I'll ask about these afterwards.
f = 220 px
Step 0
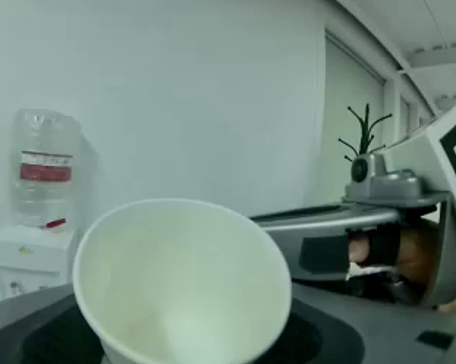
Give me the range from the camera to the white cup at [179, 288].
8.7cm.
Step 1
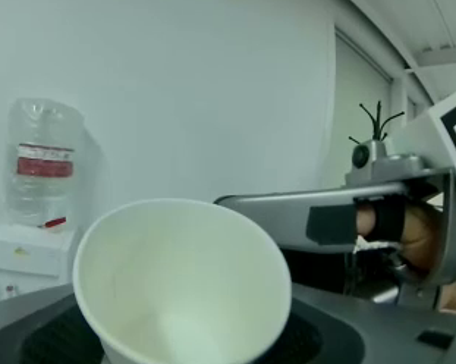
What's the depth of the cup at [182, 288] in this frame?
8.8cm.
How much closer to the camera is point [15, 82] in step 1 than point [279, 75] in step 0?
80.5cm.
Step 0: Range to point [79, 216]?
86.6cm.
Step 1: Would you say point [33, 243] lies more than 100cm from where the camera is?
No.
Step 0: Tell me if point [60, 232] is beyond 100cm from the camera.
No.
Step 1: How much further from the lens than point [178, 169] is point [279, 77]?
26.4cm.
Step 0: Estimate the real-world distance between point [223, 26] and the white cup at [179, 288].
142.0cm.
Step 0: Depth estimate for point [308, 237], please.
11.6cm.
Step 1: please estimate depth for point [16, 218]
50.7cm.
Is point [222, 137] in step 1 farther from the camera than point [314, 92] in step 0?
No.
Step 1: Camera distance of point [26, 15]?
55.7cm.
